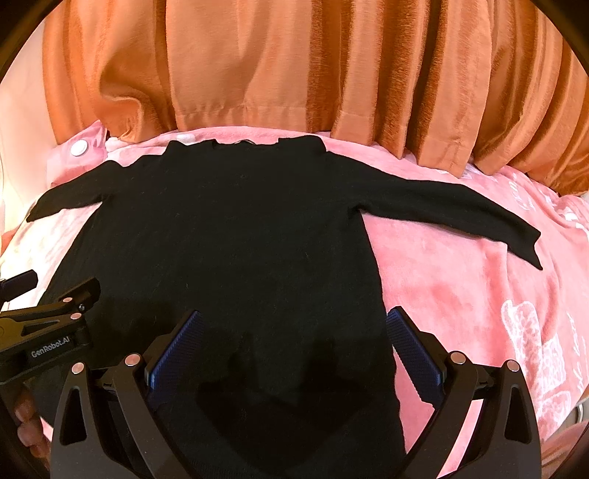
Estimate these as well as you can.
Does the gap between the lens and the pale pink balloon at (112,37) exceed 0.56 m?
not found
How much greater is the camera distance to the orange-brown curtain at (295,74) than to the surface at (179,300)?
0.145 m
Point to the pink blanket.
(460,295)
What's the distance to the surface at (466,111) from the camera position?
0.282 m
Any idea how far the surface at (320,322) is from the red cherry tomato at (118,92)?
not found
